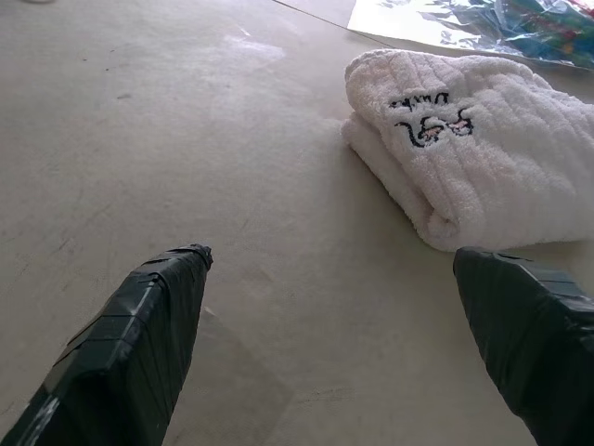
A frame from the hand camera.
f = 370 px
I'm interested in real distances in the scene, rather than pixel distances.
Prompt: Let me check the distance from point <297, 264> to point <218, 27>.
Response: 8.0 inches

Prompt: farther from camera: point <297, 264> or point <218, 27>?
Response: Point <218, 27>

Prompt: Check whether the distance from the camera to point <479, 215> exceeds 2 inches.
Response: Yes

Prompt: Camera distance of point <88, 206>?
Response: 5.8 inches

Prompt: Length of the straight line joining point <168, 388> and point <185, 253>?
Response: 1.3 inches

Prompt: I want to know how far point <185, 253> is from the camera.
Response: 3.7 inches

